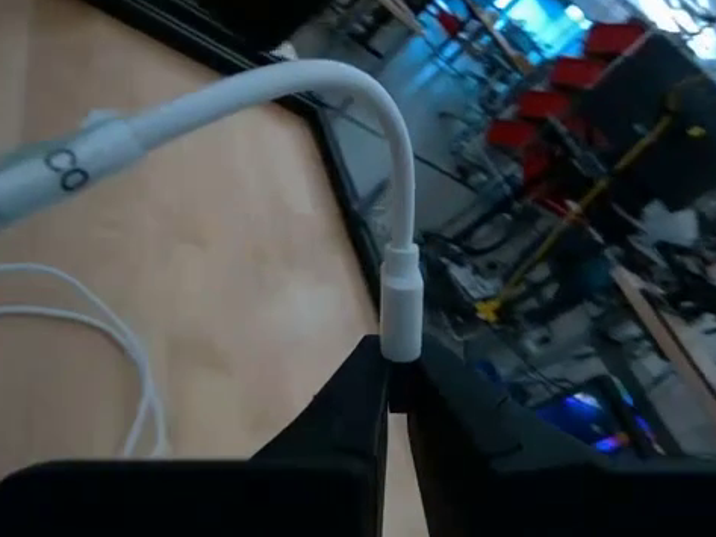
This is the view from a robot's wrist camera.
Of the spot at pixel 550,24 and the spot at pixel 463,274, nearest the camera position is the spot at pixel 463,274.
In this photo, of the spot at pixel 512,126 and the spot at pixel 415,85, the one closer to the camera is the spot at pixel 512,126.
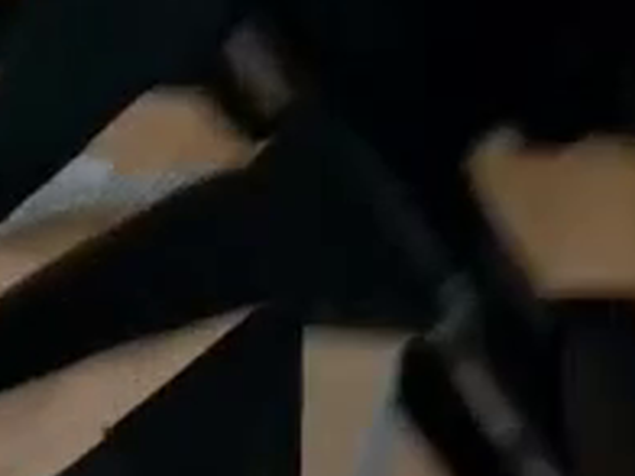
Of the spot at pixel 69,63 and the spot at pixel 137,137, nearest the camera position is the spot at pixel 69,63.
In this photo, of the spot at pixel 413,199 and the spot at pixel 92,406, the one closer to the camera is the spot at pixel 413,199.
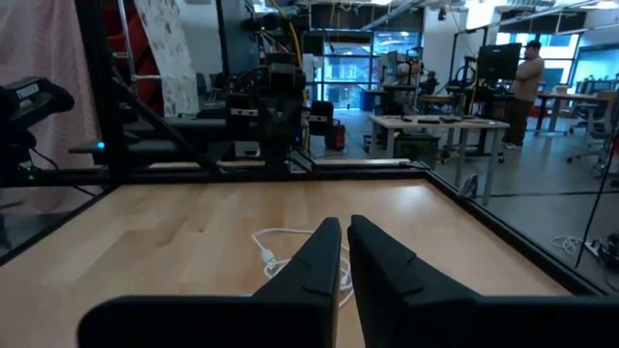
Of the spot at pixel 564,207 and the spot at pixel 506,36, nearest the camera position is the spot at pixel 564,207.
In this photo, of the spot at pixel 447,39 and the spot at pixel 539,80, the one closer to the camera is the spot at pixel 539,80.
